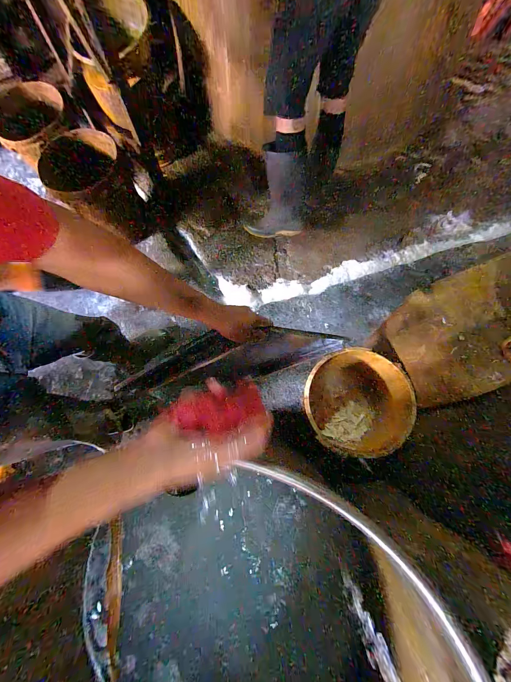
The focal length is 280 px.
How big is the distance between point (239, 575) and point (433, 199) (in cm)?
170.8

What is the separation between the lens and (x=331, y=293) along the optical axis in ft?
4.231

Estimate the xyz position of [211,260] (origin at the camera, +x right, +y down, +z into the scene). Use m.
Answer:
(-0.213, -0.389, 1.365)

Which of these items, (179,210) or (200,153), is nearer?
(200,153)

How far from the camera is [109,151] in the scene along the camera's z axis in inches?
44.41

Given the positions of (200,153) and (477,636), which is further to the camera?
(200,153)

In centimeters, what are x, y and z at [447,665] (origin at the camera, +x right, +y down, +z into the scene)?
(30.4, 51.3, 44.7)

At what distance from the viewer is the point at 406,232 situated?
1.348 metres

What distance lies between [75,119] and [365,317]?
1.557m

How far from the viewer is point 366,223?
4.349 ft

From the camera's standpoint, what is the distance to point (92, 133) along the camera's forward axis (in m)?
1.093

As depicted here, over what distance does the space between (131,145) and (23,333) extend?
106.2 cm

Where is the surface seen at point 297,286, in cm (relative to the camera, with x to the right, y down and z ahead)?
(19.6, -25.2, 131.3)

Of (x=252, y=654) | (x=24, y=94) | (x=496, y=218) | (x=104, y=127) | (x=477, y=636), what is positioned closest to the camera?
(x=477, y=636)

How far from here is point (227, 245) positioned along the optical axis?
4.444 ft

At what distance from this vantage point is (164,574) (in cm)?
71.9

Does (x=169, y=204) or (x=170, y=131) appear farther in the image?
(x=169, y=204)

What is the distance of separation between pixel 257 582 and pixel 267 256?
1.180m

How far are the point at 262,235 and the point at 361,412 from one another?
2.890ft

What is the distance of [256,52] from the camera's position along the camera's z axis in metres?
0.930

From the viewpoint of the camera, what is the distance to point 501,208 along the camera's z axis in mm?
1354

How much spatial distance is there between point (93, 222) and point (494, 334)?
153.6 centimetres

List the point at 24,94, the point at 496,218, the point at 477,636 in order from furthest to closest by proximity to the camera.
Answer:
the point at 496,218, the point at 24,94, the point at 477,636
